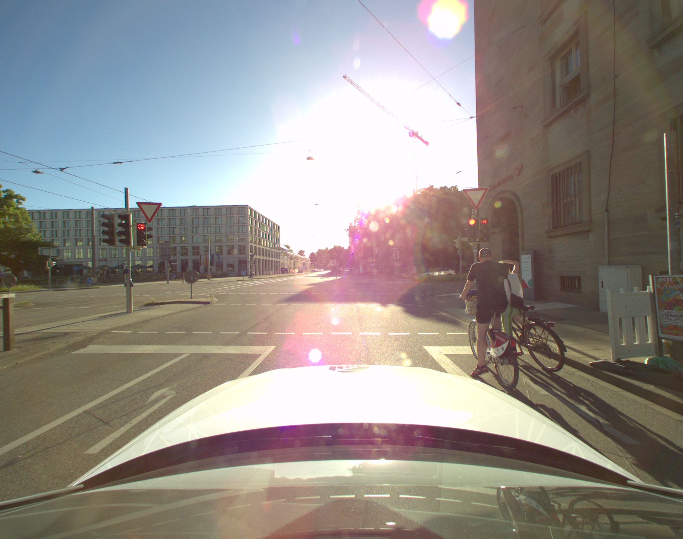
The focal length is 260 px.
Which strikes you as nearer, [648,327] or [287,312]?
[648,327]

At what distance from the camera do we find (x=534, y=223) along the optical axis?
10.2 m

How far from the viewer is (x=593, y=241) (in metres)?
7.78

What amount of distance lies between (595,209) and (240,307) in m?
12.7

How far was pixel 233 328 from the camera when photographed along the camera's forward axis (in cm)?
675

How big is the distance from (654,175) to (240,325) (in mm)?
11128

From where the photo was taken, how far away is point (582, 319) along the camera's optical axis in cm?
652

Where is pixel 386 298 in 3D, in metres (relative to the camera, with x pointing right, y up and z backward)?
(2.12, -1.61, -13.48)

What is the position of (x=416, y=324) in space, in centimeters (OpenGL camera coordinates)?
(199, -158, -721)

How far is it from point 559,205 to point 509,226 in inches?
192

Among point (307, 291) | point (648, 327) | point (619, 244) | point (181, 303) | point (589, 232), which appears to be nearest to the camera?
point (648, 327)

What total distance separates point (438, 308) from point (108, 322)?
11.0 metres

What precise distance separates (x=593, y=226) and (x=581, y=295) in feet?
7.01

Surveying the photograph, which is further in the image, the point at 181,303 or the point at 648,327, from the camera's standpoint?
the point at 181,303

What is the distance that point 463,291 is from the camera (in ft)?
13.7

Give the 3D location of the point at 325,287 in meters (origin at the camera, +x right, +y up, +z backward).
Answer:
(-1.76, -1.60, -21.23)

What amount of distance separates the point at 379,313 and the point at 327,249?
71115 mm

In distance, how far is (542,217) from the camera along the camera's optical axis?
9.77 meters

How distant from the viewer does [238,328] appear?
22.5 feet

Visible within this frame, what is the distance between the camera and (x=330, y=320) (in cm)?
793

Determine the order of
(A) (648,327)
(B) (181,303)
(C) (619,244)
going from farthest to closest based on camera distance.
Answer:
1. (B) (181,303)
2. (C) (619,244)
3. (A) (648,327)

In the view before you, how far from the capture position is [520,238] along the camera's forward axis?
36.1 ft

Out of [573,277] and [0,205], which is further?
[0,205]
